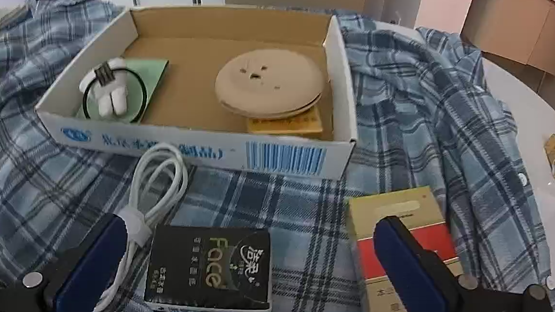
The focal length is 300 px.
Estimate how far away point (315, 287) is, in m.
0.15
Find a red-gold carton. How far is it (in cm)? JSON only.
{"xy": [388, 204], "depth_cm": 15.6}
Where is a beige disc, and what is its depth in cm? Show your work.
Position in the image: (267, 85)
Opposite edges: (214, 86), (326, 81)
Apparent span = √((326 − 214)² + (86 − 81)²) = 112 px
Actual span ≈ 8.4 cm
Distance = focal length × actual span ÷ apparent span = 300 × 8.4 ÷ 112 = 22.5 cm
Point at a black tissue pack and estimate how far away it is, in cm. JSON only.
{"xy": [209, 267], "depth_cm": 13.8}
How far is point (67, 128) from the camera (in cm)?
20.2
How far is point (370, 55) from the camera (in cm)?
29.4
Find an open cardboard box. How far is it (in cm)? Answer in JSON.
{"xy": [200, 147], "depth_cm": 18.9}
